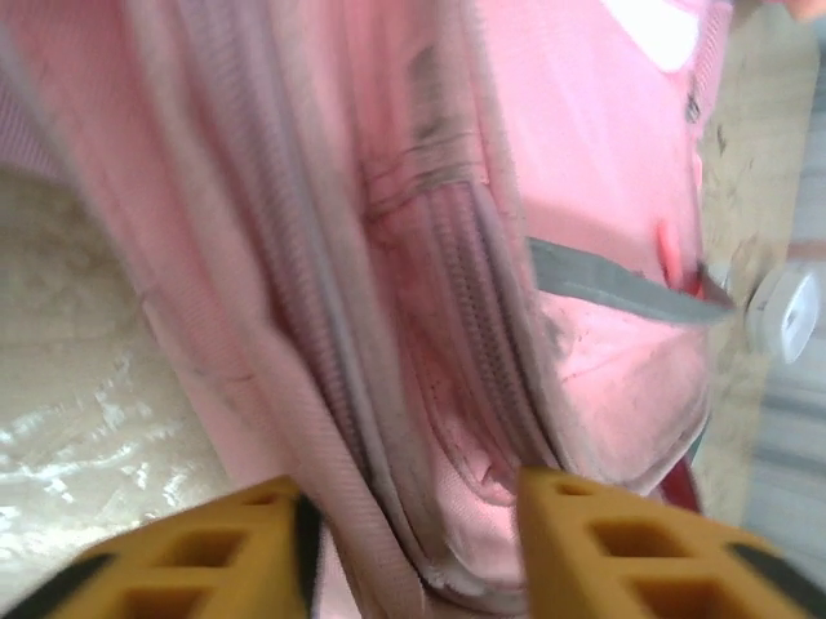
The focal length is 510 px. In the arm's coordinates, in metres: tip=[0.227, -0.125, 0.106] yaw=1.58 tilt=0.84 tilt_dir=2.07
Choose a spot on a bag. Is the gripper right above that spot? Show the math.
Bag: at (307, 306)
Going straight down, the gripper lands at: (206, 390)
Offset right in the image ≈ -0.024 m (measured in the arm's xy plane; from this camera angle, the point appears right of the landing spot)
Offset up in the image ≈ 0.036 m
Image right, in the arm's axes = (cos(yaw), sin(yaw)) = (cos(1.58), sin(1.58)) = (-0.009, 1.000)
Image up, in the arm's axes = (-sin(yaw), cos(yaw)) = (-1.000, -0.009)
Move = offset right × image right + offset up × image up = -0.024 × (-0.009, 1.000) + 0.036 × (-1.000, -0.009) = (-0.036, -0.024) m
Goal = tip + move = (0.227, -0.125) + (-0.036, -0.024) = (0.191, -0.149) m
Distance to move = √((-0.036)² + (-0.024)²) = 0.043 m
Lined up (within 0.02 m)? 0.043 ≥ 0.02, so no
